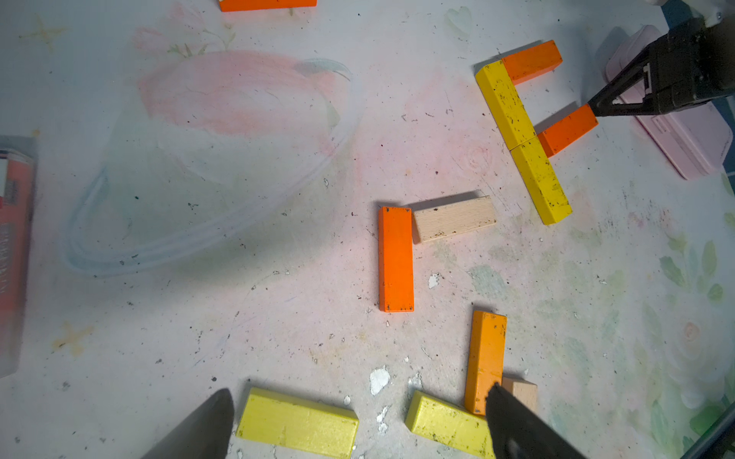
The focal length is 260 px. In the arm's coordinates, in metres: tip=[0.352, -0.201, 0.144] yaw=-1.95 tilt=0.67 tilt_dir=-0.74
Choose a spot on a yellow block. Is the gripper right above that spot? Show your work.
Yellow block: at (281, 419)
Where the gripper would land: (319, 330)
Gap right in the image ~ -0.029 m
Gap up in the image ~ -0.058 m
Image right, in the arm's axes = (cos(yaw), sin(yaw)) = (cos(-1.95), sin(-1.95)) = (-0.370, -0.929)
Image up, in the arm's axes = (-sin(yaw), cos(yaw)) = (0.929, -0.370)
Move = gap right * image right + gap up * image up = -0.029 * (-0.370, -0.929) + (-0.058) * (0.929, -0.370) = (-0.043, 0.048) m
New position = tip + move = (0.352, -0.201) + (-0.043, 0.048) = (0.309, -0.153) m
Length of the move = sqrt((-0.043)**2 + 0.048**2) = 0.064 m
Lined up (within 0.02 m)? 0.064 >= 0.02, so no
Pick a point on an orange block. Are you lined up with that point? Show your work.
Orange block: at (394, 217)
Where the gripper would land: (319, 330)
Gap right in the image ~ 0.063 m
Gap up in the image ~ 0.091 m
Image right, in the arm's axes = (cos(yaw), sin(yaw)) = (cos(-1.95), sin(-1.95)) = (-0.370, -0.929)
Image up, in the arm's axes = (-sin(yaw), cos(yaw)) = (0.929, -0.370)
Move = gap right * image right + gap up * image up = 0.063 * (-0.370, -0.929) + 0.091 * (0.929, -0.370) = (0.061, -0.092) m
New position = tip + move = (0.352, -0.201) + (0.061, -0.092) = (0.413, -0.293) m
Length of the move = sqrt(0.061**2 + (-0.092)**2) = 0.110 m
Lined up (within 0.02 m)? 0.110 >= 0.02, so no
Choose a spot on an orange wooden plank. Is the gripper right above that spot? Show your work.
Orange wooden plank: at (557, 137)
Where the gripper would land: (319, 330)
Gap right in the image ~ 0.262 m
Gap up in the image ~ 0.188 m
Image right, in the arm's axes = (cos(yaw), sin(yaw)) = (cos(-1.95), sin(-1.95)) = (-0.370, -0.929)
Image up, in the arm's axes = (-sin(yaw), cos(yaw)) = (0.929, -0.370)
Move = gap right * image right + gap up * image up = 0.262 * (-0.370, -0.929) + 0.188 * (0.929, -0.370) = (0.078, -0.313) m
New position = tip + move = (0.352, -0.201) + (0.078, -0.313) = (0.430, -0.514) m
Length of the move = sqrt(0.078**2 + (-0.313)**2) = 0.323 m
Lined up (within 0.02 m)? 0.323 >= 0.02, so no
